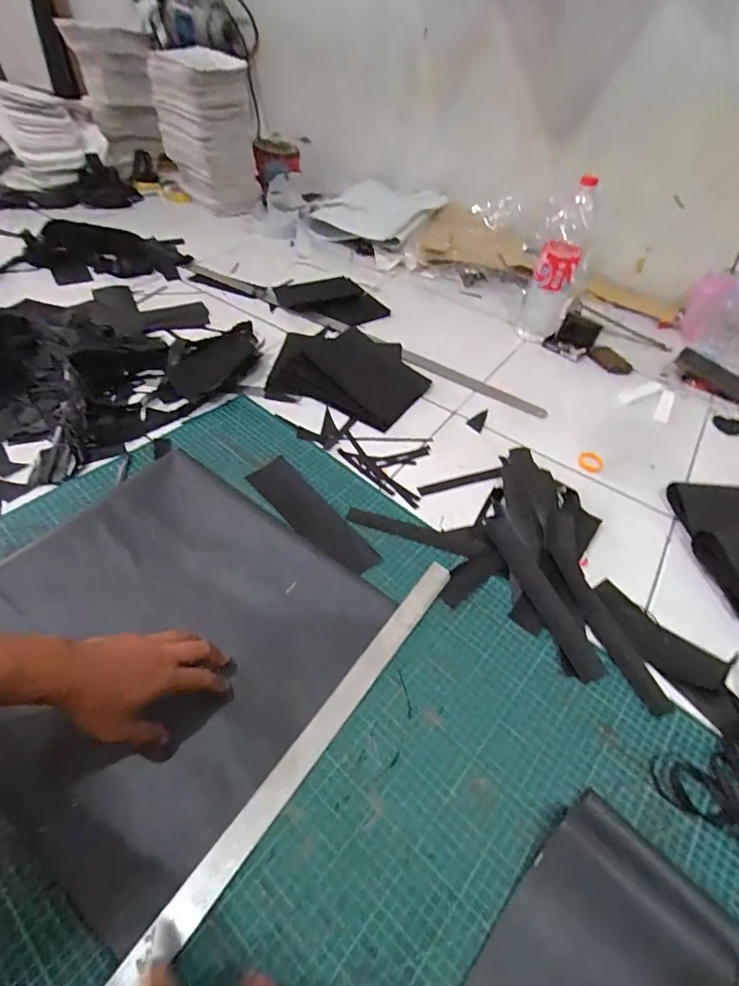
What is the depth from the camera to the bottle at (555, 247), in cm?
95.4
